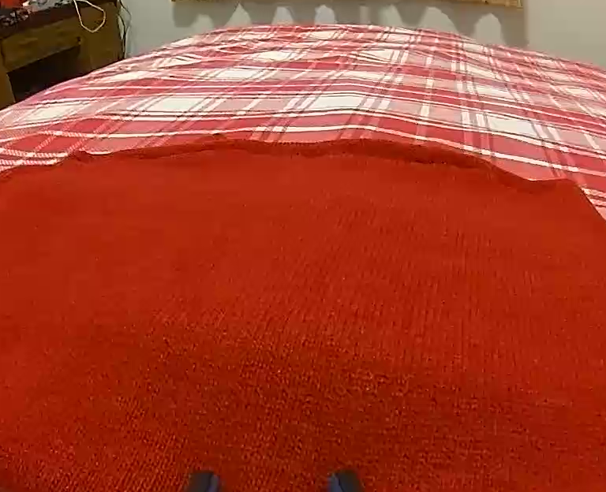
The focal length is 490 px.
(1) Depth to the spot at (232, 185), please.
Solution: 239 mm
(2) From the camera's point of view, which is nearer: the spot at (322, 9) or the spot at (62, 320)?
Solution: the spot at (62, 320)
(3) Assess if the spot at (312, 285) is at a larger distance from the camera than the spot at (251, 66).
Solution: no
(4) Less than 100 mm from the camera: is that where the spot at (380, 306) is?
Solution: no
